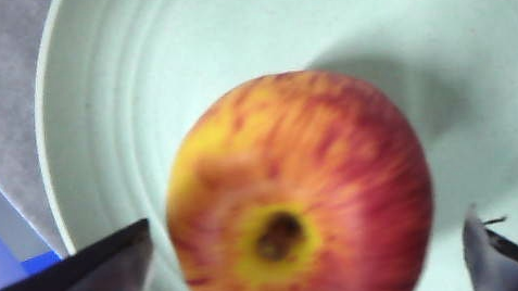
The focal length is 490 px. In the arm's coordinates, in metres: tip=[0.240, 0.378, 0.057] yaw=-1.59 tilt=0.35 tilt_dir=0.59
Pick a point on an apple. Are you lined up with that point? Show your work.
Apple: pixel (301, 212)
Spot straight below the gripper: (311, 233)
Gap right in the picture ≈ 0.003 m
Gap up in the picture ≈ 0.011 m
Picture right, in the arm's axes = (cos(yaw), sin(yaw)) = (cos(-1.59), sin(-1.59)) = (-0.019, -1.000)
Picture up, in the arm's axes = (-sin(yaw), cos(yaw)) = (1.000, -0.019)
Move = gap right × picture right + gap up × picture up = 0.003 × (-0.019, -1.000) + 0.011 × (1.000, -0.019) = (0.011, -0.003) m
New position = tip + move = (0.240, 0.378) + (0.011, -0.003) = (0.251, 0.375) m
Distance to move = √(0.011² + (-0.003)²) = 0.011 m
Lined up (within 0.02 m)? 0.011 < 0.02, so yes
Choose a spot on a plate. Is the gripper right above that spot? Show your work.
Plate: pixel (391, 11)
Spot straight below the gripper: (311, 233)
Gap right in the picture ≈ 0.019 m
Gap up in the picture ≈ 0.065 m
Picture right, in the arm's axes = (cos(yaw), sin(yaw)) = (cos(-1.59), sin(-1.59)) = (-0.019, -1.000)
Picture up, in the arm's axes = (-sin(yaw), cos(yaw)) = (1.000, -0.019)
Move = gap right × picture right + gap up × picture up = 0.019 × (-0.019, -1.000) + 0.065 × (1.000, -0.019) = (0.065, -0.020) m
New position = tip + move = (0.240, 0.378) + (0.065, -0.020) = (0.305, 0.358) m
Distance to move = √(0.065² + (-0.020)²) = 0.068 m
Lined up (within 0.02 m)? 0.068 ≥ 0.02, so no
